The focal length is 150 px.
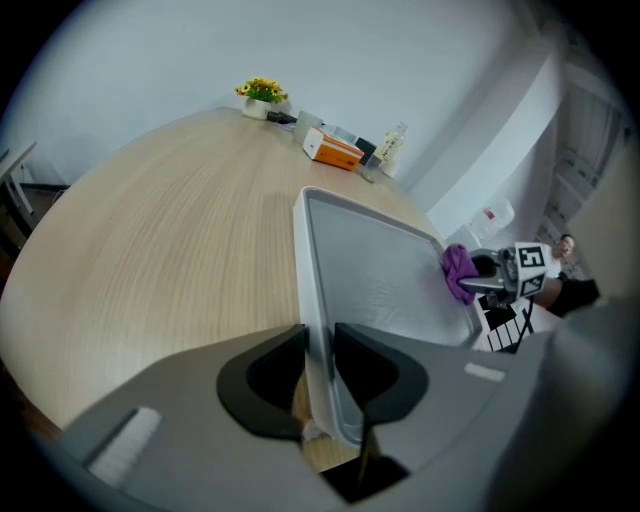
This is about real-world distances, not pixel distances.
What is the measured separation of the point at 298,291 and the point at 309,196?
0.13m

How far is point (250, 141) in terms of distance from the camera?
296mm

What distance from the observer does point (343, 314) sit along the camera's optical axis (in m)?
0.13

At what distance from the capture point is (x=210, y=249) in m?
0.12

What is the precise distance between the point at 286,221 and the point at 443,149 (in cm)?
131.4

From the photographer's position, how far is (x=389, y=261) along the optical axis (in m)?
0.21

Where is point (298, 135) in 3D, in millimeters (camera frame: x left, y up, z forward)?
(68, 377, 400)

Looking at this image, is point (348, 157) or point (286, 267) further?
point (348, 157)

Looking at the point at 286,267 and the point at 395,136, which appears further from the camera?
the point at 395,136

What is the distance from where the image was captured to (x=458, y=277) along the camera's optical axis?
0.778ft

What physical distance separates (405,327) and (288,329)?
13.9 cm

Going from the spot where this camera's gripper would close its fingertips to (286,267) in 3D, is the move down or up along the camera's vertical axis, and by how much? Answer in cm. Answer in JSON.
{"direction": "up", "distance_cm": 4.1}

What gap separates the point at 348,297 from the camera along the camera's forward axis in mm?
140

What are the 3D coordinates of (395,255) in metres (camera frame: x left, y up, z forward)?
(-0.121, -0.001, 0.228)

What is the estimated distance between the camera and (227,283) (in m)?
0.11

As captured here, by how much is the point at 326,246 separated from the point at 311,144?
1.155 ft

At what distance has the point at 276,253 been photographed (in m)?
0.15

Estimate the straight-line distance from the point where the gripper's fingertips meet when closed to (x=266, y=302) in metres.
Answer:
0.05

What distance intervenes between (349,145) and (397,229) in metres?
0.28

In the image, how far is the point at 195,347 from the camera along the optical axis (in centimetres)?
7.3

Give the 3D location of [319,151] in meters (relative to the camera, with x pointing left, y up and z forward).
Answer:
(0.001, 0.269, 0.348)

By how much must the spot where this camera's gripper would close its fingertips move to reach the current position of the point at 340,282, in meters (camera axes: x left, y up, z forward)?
(-0.012, 0.026, 0.037)

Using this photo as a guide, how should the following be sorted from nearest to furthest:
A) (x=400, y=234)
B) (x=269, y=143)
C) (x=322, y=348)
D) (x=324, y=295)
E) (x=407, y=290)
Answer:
(x=322, y=348) → (x=324, y=295) → (x=407, y=290) → (x=400, y=234) → (x=269, y=143)

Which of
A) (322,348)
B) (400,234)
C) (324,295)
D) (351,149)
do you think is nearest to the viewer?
(322,348)

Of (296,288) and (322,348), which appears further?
(296,288)

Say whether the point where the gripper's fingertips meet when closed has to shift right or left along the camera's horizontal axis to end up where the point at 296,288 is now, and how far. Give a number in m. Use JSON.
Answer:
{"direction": "left", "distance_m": 0.029}

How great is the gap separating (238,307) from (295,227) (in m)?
0.10
